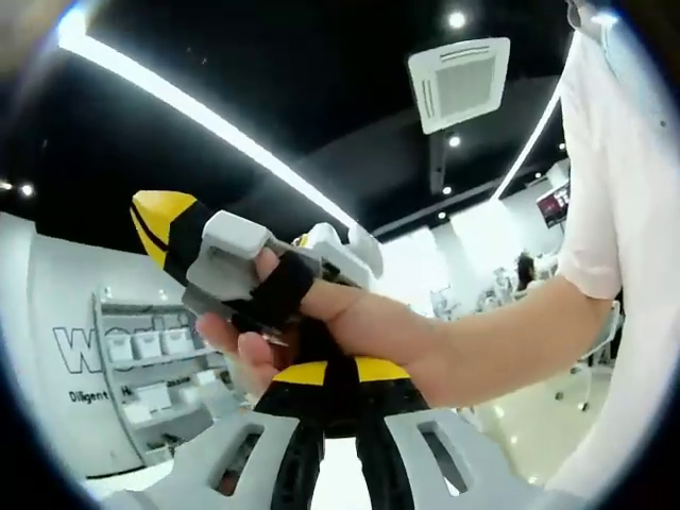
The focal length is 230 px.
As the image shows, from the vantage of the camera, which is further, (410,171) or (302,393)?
(410,171)

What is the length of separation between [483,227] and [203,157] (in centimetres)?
623.7

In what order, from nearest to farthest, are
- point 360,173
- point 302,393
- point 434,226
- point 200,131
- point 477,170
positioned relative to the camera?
point 302,393, point 200,131, point 360,173, point 477,170, point 434,226

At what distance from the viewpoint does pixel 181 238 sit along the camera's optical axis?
11.6 cm

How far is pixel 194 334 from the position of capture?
2465mm

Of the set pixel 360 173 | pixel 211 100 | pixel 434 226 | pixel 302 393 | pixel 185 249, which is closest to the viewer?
pixel 302 393

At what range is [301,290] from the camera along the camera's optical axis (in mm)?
108

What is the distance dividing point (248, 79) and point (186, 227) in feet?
7.085

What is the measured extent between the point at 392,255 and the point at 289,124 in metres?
4.718

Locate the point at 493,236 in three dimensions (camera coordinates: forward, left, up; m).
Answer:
(5.019, -3.953, 0.471)

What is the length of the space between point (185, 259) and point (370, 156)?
3.215 m

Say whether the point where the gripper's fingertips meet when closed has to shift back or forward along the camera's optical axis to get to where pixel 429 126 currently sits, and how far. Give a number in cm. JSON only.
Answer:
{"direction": "forward", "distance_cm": 161.3}

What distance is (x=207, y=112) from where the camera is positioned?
41.01 inches

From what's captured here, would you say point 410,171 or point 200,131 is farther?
point 410,171

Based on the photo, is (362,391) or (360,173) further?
(360,173)

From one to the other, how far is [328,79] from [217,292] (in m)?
2.345

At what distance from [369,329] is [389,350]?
1.6 centimetres

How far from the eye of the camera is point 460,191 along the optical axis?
4548mm

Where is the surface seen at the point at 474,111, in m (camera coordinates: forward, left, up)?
(1.582, -1.258, 1.383)

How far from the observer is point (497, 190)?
4.495 metres

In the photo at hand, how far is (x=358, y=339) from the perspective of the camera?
0.365ft

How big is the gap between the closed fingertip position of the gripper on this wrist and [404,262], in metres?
6.104

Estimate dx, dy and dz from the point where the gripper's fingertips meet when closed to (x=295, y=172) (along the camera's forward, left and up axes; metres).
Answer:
(1.903, 0.459, 0.830)

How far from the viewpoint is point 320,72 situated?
1606mm

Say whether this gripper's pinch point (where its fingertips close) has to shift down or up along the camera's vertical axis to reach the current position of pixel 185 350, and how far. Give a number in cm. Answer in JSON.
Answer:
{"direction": "down", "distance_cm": 93.7}

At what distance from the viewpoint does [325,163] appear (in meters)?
2.862

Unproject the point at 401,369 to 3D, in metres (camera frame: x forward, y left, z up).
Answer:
(0.091, -0.026, -0.052)
